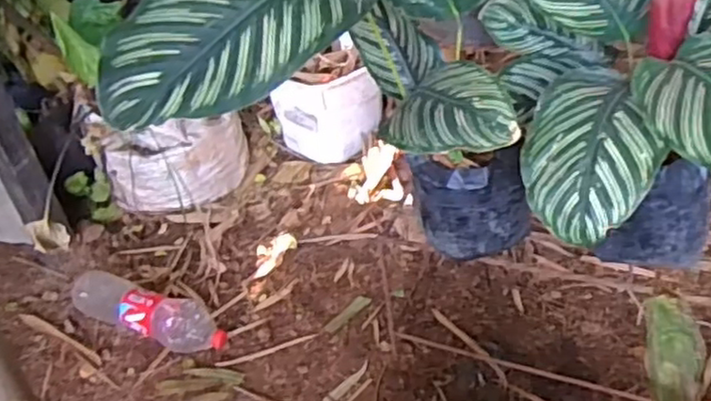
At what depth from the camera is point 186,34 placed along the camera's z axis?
60.9 centimetres

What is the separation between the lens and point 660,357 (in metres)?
0.481

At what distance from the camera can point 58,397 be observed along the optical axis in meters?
1.180

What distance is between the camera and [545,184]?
0.684 meters

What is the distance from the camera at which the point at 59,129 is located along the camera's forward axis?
60.74 inches

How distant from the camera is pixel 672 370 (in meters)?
0.470

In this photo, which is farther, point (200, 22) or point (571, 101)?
point (571, 101)

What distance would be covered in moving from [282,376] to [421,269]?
33.4 cm

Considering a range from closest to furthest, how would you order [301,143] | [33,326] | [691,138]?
[691,138] → [33,326] → [301,143]

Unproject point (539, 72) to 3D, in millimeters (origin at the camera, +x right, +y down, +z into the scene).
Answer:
(215, -150, 807)

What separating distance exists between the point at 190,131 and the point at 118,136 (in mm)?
146

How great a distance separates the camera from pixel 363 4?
2.058 ft

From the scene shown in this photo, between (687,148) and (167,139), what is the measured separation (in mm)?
1099

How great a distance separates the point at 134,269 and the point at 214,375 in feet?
1.154

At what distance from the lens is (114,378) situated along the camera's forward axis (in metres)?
1.214

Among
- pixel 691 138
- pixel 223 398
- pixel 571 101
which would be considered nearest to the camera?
pixel 691 138

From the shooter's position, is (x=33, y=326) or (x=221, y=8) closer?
(x=221, y=8)

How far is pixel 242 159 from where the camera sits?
1628 mm

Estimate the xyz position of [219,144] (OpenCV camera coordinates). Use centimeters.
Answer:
(-30.4, -12.5, 154.8)

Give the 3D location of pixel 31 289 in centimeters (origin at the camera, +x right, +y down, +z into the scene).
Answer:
(-66.4, 18.2, 141.7)

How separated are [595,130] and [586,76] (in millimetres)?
89

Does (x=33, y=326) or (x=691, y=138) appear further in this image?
(x=33, y=326)

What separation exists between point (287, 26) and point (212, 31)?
0.067m
